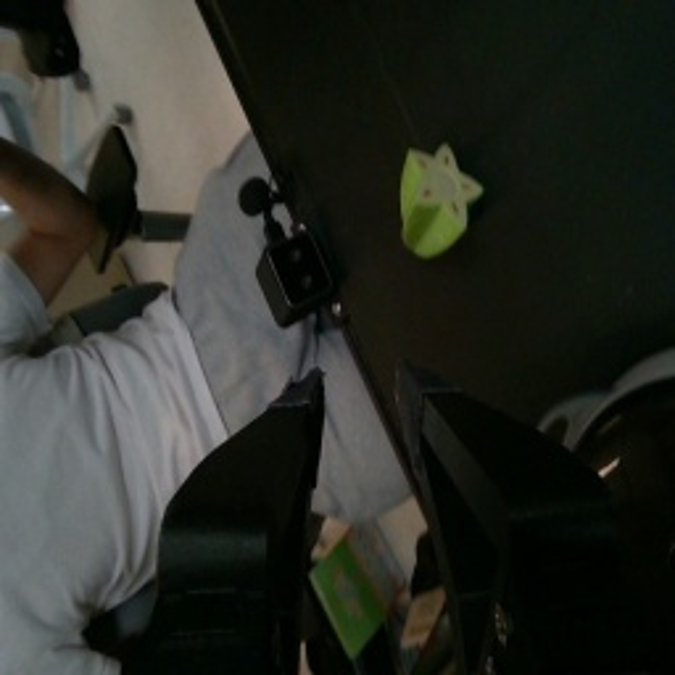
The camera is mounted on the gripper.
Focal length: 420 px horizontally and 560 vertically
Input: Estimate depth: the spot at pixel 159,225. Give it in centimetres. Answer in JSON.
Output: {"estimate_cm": 85.0}
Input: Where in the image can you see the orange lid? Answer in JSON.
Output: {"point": null}
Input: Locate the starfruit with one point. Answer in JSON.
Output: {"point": [436, 201]}
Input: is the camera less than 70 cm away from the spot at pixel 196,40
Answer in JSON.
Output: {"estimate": false}
